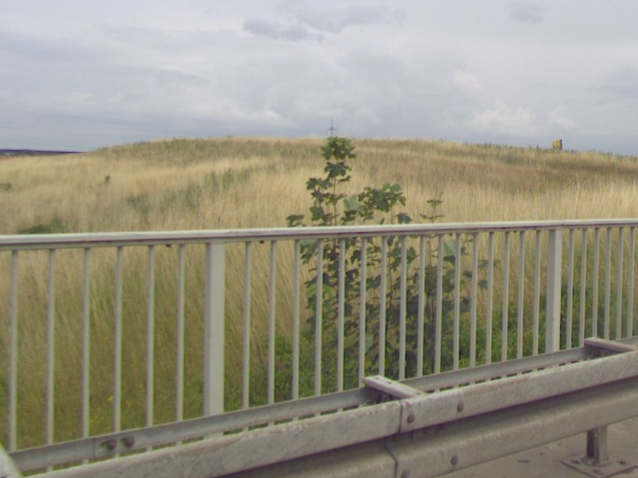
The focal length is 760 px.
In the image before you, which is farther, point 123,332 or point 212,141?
point 212,141

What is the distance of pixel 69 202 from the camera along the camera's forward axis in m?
29.9

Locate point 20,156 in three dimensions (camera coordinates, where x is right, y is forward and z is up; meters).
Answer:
(-22.60, 63.90, 6.25)

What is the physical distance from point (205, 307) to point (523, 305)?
6809mm

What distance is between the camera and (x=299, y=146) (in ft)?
165

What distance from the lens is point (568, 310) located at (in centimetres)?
738

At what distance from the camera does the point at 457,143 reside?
54.5 m

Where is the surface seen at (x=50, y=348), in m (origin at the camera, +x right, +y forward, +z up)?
(-4.92, 15.61, -1.94)

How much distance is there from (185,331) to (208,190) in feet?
51.2

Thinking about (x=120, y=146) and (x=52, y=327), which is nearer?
(x=52, y=327)

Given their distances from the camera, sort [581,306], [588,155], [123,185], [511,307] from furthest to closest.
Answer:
[588,155], [123,185], [511,307], [581,306]

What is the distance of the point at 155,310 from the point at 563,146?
4466 cm

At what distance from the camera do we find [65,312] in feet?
53.1

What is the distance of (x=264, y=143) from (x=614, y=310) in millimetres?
48214

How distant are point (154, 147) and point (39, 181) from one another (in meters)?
15.1

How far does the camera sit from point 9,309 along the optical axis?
17742 mm

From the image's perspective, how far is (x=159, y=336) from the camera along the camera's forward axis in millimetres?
13229

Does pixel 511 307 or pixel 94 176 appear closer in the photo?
pixel 511 307

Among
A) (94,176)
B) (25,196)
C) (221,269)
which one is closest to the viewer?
(221,269)

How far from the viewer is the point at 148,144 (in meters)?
61.9

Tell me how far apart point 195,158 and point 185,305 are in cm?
3349

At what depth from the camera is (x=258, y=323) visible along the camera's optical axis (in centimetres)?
1186

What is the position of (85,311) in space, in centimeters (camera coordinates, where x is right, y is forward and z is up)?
(-461, 1677, -140)
